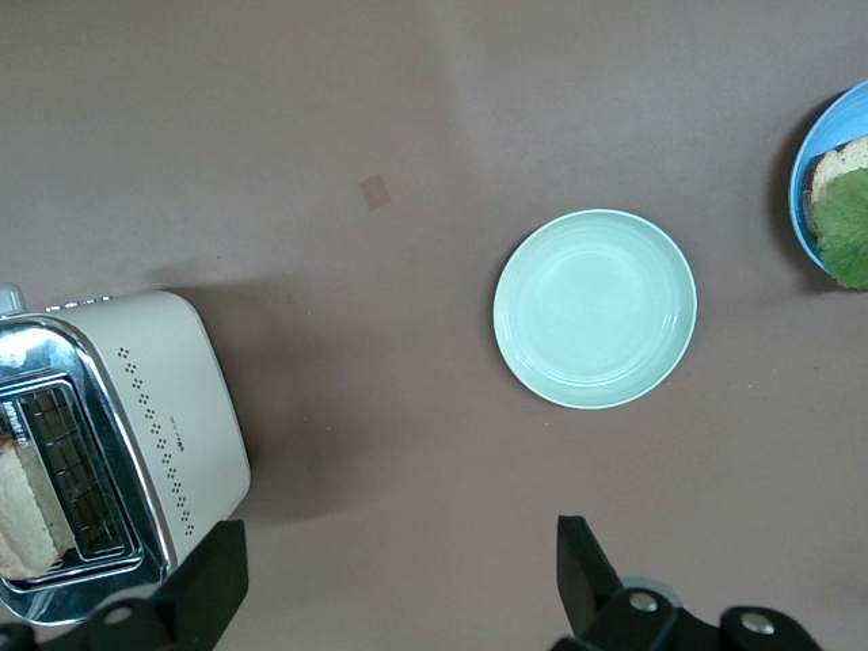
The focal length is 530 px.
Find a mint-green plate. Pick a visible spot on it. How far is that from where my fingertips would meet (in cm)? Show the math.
Where the fingertips would meet: pixel (405, 529), depth ≈ 16.4 cm
Mint-green plate: pixel (594, 297), depth ≈ 52.8 cm
Ahead = object depth − fingertip depth = 52.8 − 16.4 = 36.4 cm
Right of the fingertips ≈ 16.8 cm
Down from the fingertips ≈ -9.6 cm
Straight-line distance = √(ahead² + right² + down²) = √(36.4² + 16.8² + (-9.6)²) = 41.2 cm
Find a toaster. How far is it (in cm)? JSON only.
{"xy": [115, 403], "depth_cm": 38.9}
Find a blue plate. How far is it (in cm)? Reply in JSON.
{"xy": [842, 122], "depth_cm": 48.8}
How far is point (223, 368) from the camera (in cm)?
56.4
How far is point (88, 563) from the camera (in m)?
0.412
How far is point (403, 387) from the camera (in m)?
0.562
